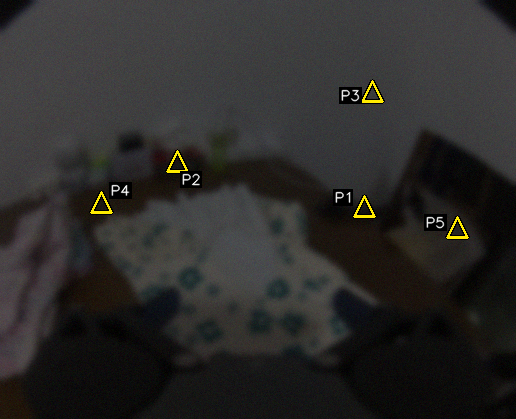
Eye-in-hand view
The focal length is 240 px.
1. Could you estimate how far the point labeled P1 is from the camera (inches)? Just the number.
17.7
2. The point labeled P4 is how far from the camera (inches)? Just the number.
16.1
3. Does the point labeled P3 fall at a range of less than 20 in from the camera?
No.
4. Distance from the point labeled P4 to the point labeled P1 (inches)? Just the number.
20.9
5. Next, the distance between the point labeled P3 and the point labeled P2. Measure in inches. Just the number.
28.2
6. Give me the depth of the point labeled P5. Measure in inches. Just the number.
18.4
